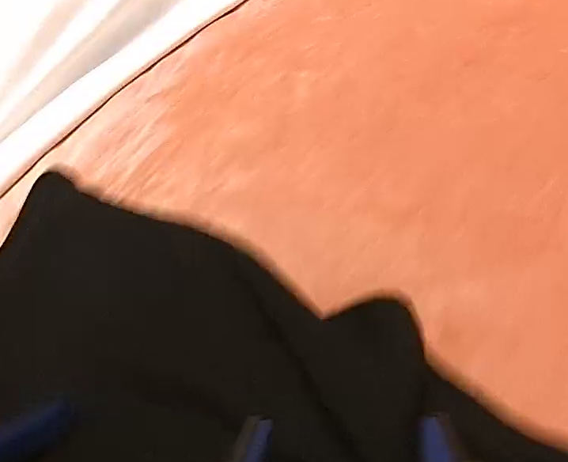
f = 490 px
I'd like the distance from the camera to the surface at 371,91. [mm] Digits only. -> 289
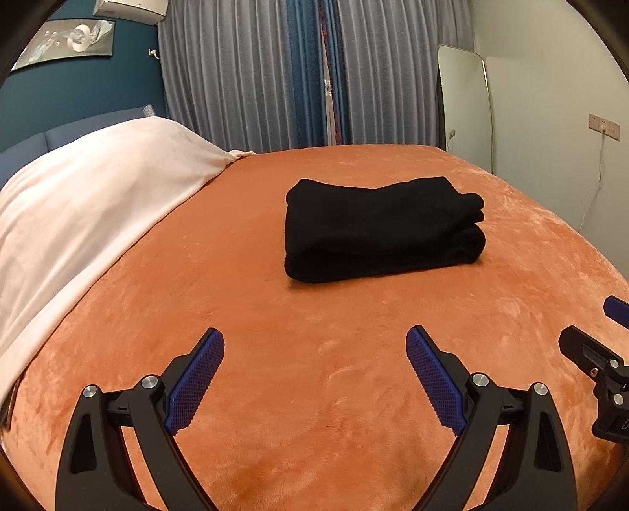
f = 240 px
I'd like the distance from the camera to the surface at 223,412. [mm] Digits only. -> 163
